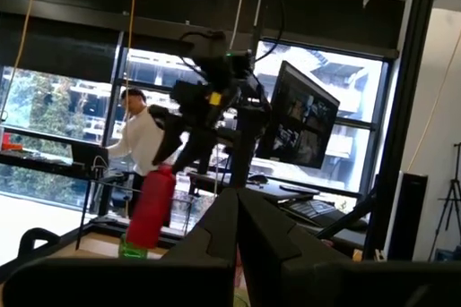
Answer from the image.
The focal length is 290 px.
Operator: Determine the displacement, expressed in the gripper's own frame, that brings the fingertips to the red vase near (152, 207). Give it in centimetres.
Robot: 9.6 cm to the left, 18.4 cm down, 29.6 cm forward
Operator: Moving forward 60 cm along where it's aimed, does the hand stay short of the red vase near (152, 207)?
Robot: no
